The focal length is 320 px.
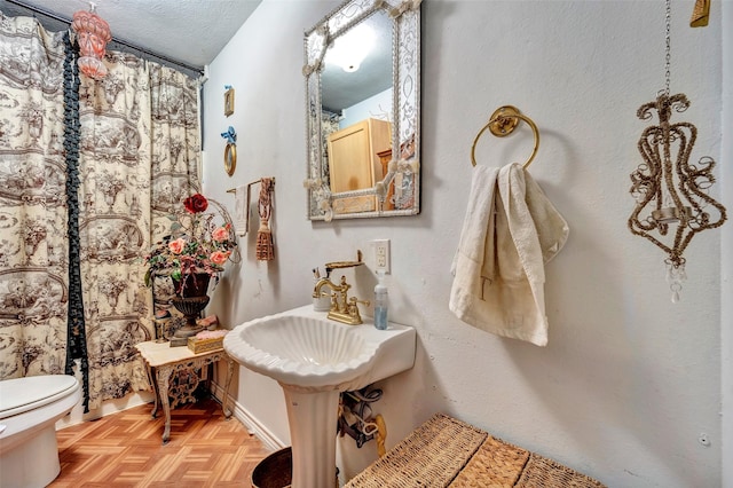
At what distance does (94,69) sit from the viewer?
1.84m

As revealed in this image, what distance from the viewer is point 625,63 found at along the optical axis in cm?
67

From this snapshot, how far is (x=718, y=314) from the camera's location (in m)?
0.58

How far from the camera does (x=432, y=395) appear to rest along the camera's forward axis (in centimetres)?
102

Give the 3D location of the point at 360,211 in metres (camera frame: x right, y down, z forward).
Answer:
(-0.02, -0.13, 1.23)

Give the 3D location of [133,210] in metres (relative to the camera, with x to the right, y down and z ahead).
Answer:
(-1.56, -0.23, 2.12)

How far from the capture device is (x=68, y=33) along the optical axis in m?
1.90

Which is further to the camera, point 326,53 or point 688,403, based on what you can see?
point 326,53

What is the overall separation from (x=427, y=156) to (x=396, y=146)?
0.42ft

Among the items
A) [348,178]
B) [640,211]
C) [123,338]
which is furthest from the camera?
[123,338]

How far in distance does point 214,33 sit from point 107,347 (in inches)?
83.9

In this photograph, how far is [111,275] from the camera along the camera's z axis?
2.04 metres

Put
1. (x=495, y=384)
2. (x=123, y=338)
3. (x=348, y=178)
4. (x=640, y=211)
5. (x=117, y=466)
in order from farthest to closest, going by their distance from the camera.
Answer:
(x=123, y=338), (x=117, y=466), (x=348, y=178), (x=495, y=384), (x=640, y=211)

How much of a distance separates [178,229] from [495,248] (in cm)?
205

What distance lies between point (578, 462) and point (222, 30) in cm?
268

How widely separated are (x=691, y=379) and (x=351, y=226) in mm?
1014

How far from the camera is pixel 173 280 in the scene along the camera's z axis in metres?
1.96

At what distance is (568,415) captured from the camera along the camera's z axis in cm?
76

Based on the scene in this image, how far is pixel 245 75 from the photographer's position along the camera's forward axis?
1957 mm

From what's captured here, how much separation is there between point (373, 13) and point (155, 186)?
190cm

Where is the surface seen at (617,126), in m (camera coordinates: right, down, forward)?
(0.54, -0.25, 0.68)

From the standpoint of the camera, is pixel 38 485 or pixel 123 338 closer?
pixel 38 485

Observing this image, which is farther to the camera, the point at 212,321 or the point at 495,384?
the point at 212,321
